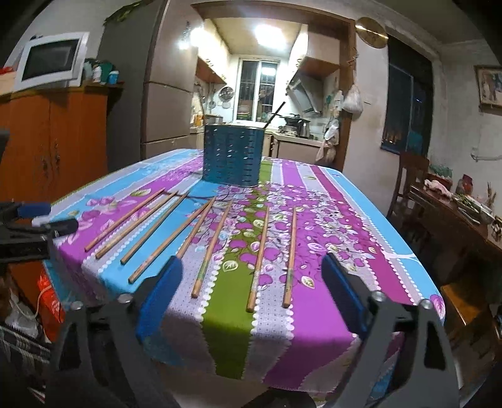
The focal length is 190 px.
Q1. Estimate the real-world distance between the blue perforated utensil holder at column 232, row 149 and the free chopstick at column 171, row 208. I need it in m.
A1. 0.198

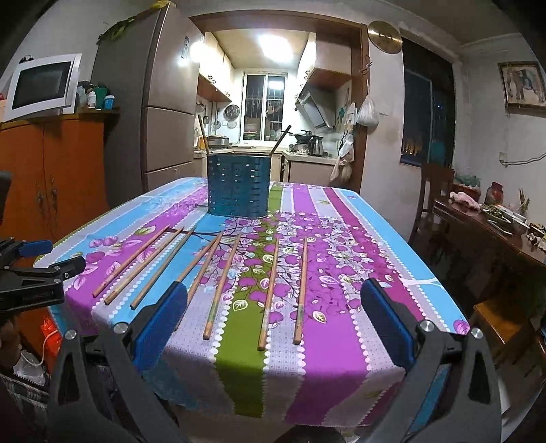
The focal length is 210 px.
Q2. Estimate the real-world distance between the chopstick at column 275, row 254 and the blue utensil holder at column 238, row 179. I need it in m.
A2. 0.203

